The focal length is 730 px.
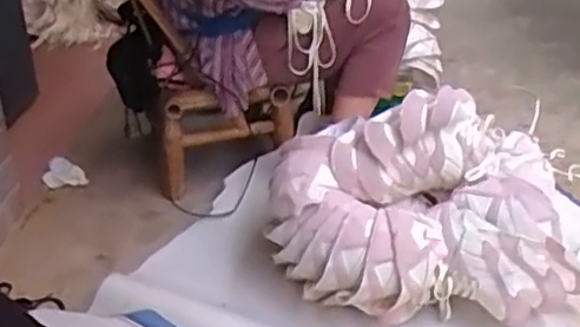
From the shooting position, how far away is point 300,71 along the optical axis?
4.854 feet

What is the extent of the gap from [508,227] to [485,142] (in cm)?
19.1

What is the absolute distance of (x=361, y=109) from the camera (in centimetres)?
155.0

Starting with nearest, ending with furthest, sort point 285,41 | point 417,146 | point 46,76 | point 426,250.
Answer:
point 426,250 < point 417,146 < point 285,41 < point 46,76

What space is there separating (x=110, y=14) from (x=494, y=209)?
181.5 centimetres

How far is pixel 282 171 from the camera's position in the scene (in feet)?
4.07

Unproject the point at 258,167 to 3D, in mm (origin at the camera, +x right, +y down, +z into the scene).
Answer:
(-66, 7, 1549)

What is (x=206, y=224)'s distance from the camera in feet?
4.84

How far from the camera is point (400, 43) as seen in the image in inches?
57.18

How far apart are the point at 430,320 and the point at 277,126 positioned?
0.59 meters

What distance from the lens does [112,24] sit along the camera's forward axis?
2539 millimetres

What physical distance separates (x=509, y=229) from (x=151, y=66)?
801 millimetres

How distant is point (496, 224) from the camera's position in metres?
1.15

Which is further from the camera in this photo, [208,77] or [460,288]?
[208,77]

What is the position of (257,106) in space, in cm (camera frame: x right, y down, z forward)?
(-7.1, -12.4, 160.5)

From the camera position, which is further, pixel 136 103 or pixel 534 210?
pixel 136 103

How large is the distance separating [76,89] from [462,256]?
4.744 ft

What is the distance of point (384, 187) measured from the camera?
1243 millimetres

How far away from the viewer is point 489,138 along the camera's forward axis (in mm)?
1300

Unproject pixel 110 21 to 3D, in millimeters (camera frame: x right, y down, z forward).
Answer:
(-623, -491, 2566)

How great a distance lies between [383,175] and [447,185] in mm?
128

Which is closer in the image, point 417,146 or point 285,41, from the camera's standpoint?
point 417,146

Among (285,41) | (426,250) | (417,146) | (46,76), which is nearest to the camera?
(426,250)
